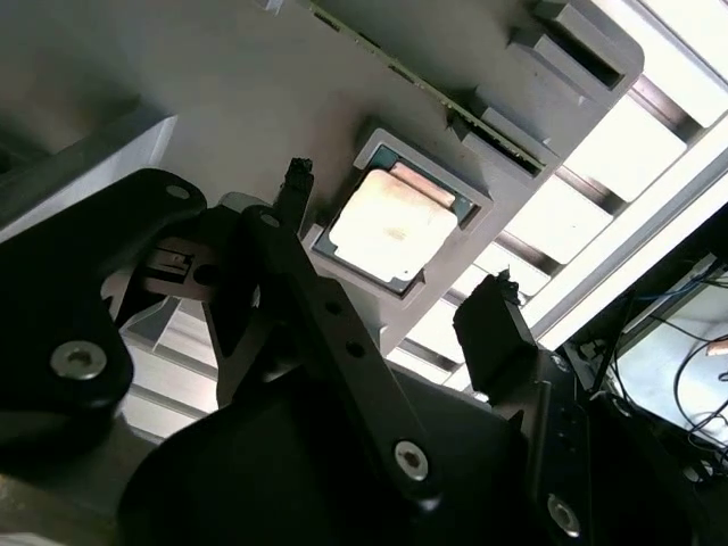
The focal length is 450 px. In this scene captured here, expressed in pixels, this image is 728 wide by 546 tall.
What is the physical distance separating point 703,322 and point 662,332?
0.324ft

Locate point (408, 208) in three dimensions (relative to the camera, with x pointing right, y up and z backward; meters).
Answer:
(0.019, 0.025, -0.180)

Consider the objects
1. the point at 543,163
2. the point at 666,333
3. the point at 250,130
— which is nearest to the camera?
the point at 543,163

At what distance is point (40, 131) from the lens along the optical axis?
181mm

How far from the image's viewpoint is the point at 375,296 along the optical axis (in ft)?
0.73

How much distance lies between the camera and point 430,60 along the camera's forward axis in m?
0.16

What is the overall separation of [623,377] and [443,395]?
1404 mm

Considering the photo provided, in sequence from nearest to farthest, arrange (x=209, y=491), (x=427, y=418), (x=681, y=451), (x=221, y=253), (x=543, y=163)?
1. (x=209, y=491)
2. (x=427, y=418)
3. (x=221, y=253)
4. (x=543, y=163)
5. (x=681, y=451)

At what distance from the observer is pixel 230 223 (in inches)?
4.26

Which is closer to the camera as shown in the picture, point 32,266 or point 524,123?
point 32,266

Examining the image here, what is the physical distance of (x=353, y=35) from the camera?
14.4 centimetres

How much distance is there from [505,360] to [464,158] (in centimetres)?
9.1

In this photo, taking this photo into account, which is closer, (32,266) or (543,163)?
(32,266)

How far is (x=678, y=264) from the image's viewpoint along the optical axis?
107.0 centimetres

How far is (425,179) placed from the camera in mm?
176

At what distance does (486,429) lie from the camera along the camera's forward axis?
0.278 ft

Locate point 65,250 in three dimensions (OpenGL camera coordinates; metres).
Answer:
(-0.049, 0.003, -0.074)

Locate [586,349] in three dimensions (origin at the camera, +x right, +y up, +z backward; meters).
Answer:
(0.674, -0.237, -1.348)

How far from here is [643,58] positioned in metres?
0.15

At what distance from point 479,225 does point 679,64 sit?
0.312 ft

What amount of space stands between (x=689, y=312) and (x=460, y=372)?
115.6cm

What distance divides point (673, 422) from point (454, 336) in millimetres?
1514
